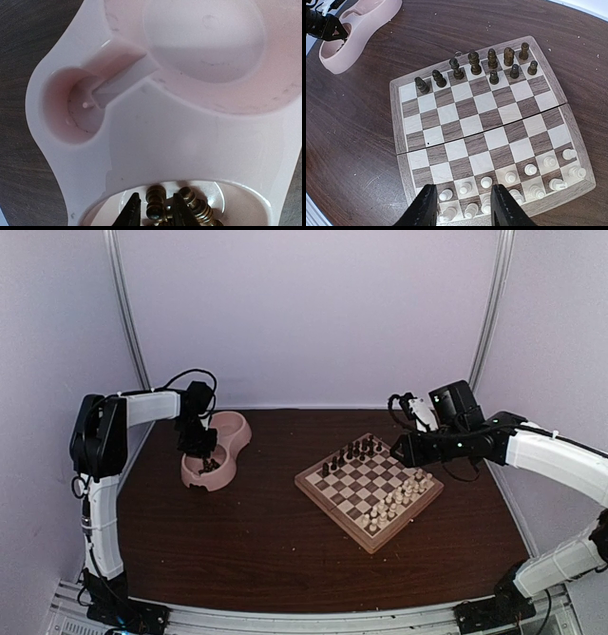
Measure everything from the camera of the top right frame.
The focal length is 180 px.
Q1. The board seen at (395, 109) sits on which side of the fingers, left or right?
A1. Left.

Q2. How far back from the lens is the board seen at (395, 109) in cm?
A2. 30.5 cm.

